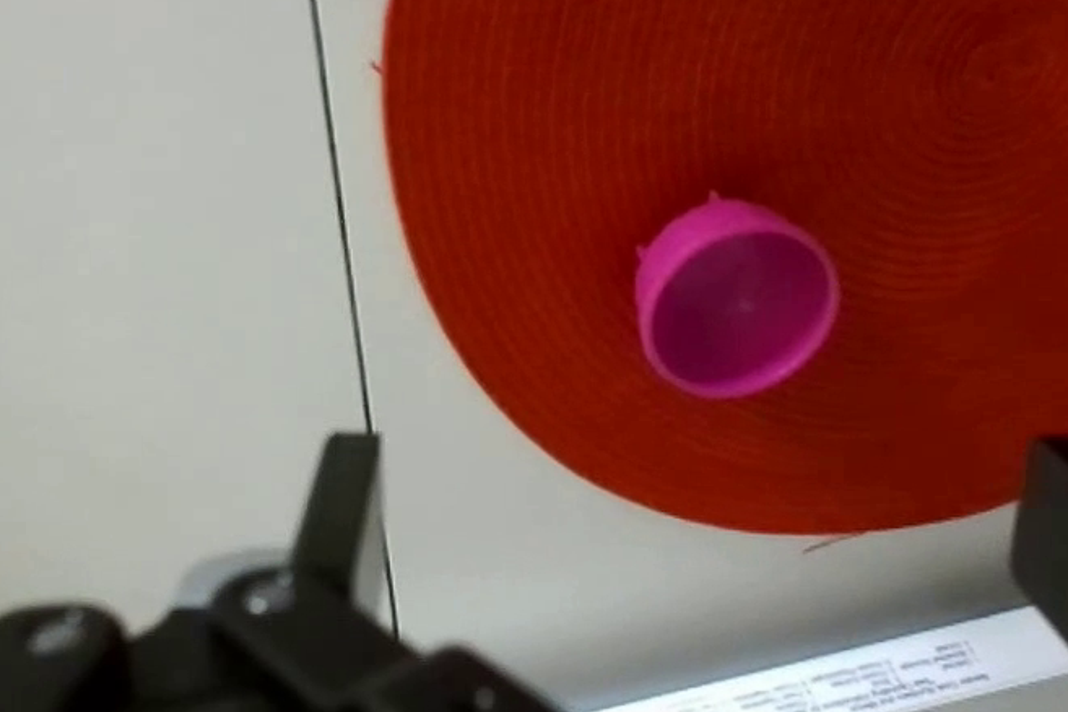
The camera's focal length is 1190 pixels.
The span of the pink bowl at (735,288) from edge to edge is 6 cm.
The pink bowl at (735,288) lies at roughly 36 cm from the camera.
